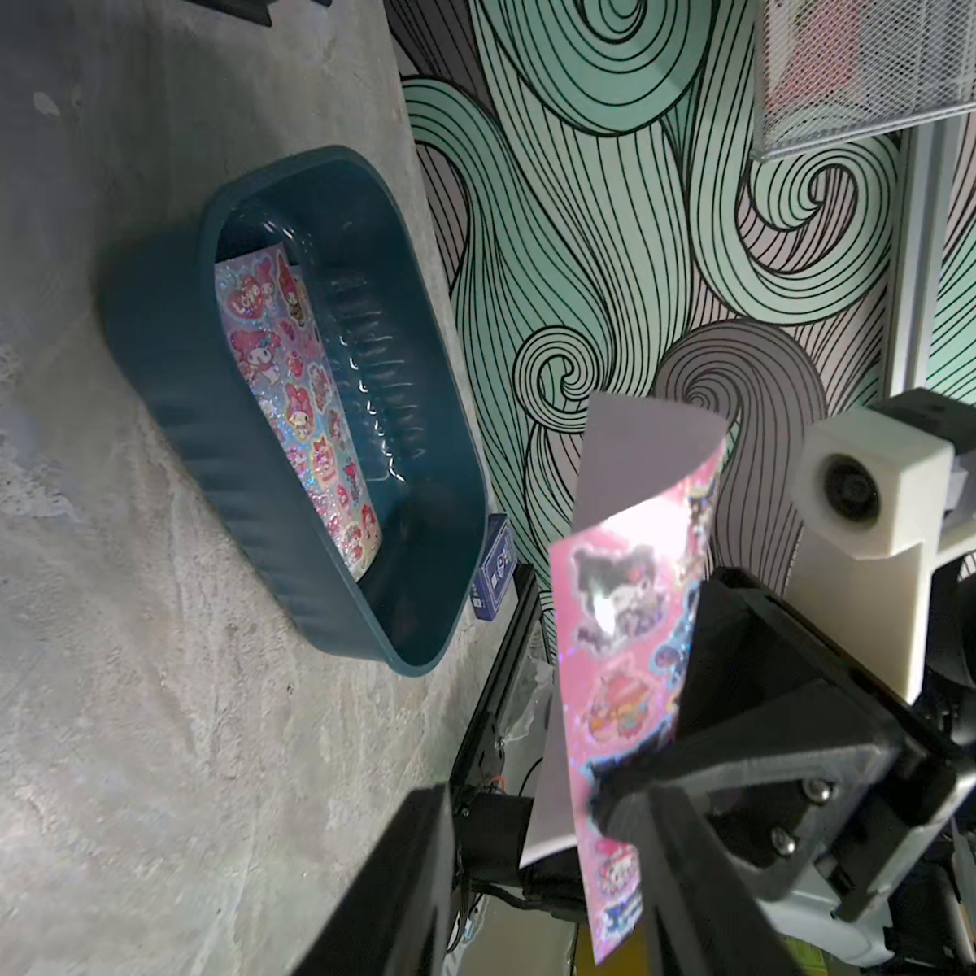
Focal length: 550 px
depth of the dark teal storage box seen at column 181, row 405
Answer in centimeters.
Approx. 21.7 cm.
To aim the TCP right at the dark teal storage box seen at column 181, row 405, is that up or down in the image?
Up.
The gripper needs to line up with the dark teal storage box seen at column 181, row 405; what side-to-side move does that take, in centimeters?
Left 14.5 cm.
